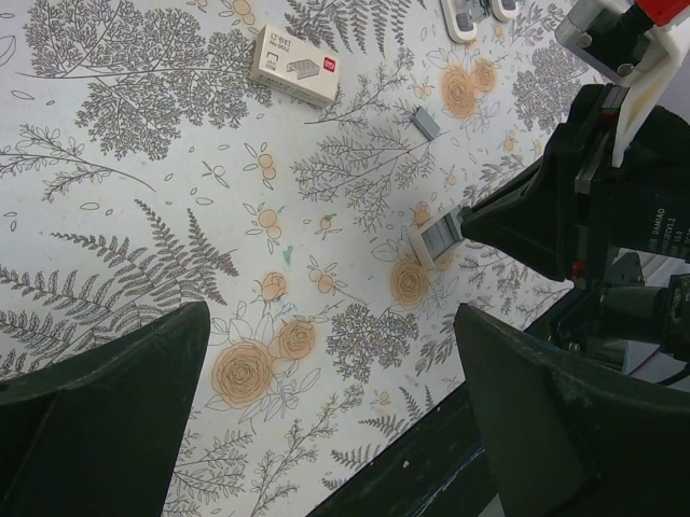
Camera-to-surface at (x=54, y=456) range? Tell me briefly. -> Approximately 68 mm.
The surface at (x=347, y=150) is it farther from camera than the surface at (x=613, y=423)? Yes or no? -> Yes.
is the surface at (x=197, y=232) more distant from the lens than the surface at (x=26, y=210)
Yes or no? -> Yes.
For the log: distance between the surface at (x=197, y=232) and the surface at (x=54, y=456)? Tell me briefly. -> Straight line: 190 mm.
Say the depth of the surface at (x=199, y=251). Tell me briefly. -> About 248 mm.
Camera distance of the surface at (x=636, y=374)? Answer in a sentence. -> That's 549 mm.
